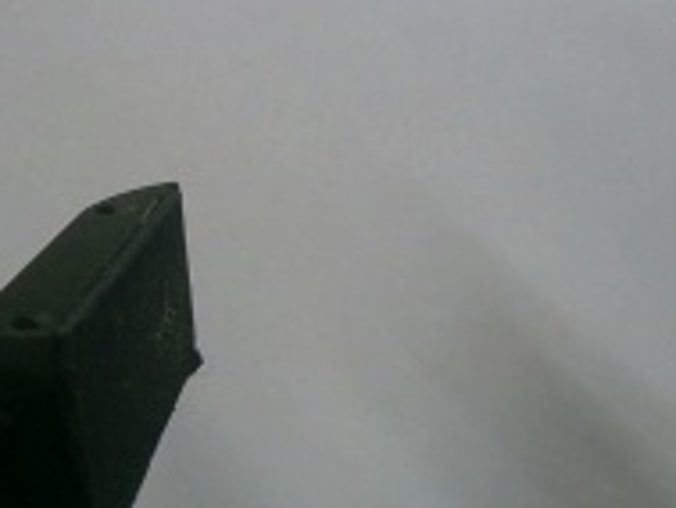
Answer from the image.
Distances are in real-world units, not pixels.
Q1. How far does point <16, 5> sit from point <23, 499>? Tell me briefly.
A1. Around 218 millimetres.

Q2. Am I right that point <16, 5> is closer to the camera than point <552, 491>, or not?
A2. no

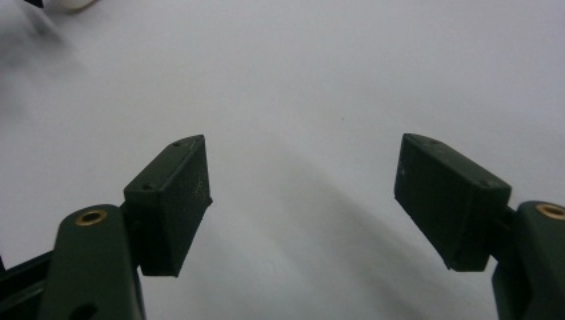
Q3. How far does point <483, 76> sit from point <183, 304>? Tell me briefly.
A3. Around 195 millimetres.

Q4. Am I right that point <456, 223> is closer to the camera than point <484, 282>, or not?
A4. yes

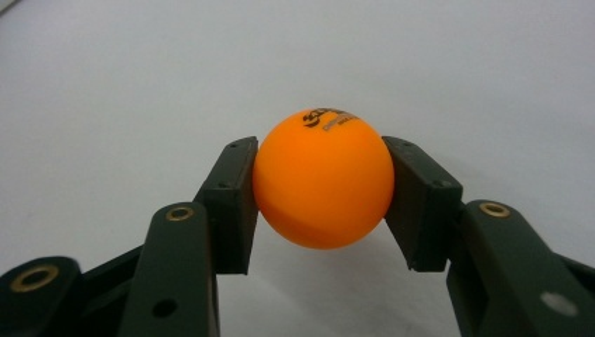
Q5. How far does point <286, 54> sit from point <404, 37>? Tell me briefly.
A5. Around 73 millimetres.

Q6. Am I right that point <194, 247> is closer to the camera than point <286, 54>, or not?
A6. yes

